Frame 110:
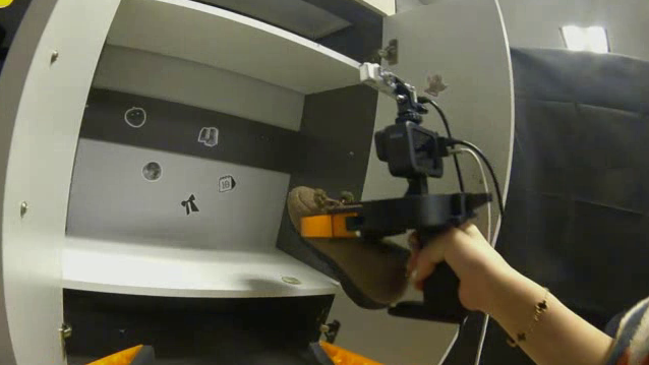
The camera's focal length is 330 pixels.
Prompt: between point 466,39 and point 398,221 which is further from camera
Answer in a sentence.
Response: Looking at point 466,39 and point 398,221, the one further back is point 466,39.

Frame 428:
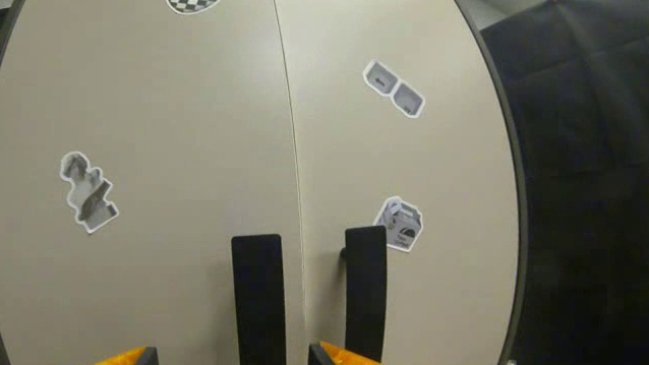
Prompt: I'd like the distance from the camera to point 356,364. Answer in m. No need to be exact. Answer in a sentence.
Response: Judging by eye, point 356,364 is 0.12 m from the camera.

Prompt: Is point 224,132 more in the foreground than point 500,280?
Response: Yep.

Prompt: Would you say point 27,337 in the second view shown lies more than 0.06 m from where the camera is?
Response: Yep.

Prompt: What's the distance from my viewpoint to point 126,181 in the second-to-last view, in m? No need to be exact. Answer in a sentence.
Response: The range from the camera to point 126,181 in the second-to-last view is 0.58 m.

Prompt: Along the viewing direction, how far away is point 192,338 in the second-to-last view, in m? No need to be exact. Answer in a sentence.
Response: Point 192,338 in the second-to-last view sits 0.55 m from the camera.

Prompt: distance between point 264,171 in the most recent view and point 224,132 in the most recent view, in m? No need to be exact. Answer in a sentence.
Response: The distance of point 264,171 in the most recent view from point 224,132 in the most recent view is about 0.05 m.

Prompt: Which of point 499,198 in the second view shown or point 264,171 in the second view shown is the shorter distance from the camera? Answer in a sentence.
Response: The nearer to the camera, of point 499,198 in the second view shown and point 264,171 in the second view shown, is point 264,171 in the second view shown.

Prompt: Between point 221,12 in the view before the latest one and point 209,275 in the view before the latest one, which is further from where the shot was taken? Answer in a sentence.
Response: Comparing point 209,275 in the view before the latest one with point 221,12 in the view before the latest one, the object at greater depth is point 209,275 in the view before the latest one.

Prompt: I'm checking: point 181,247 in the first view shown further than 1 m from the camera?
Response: Nope.

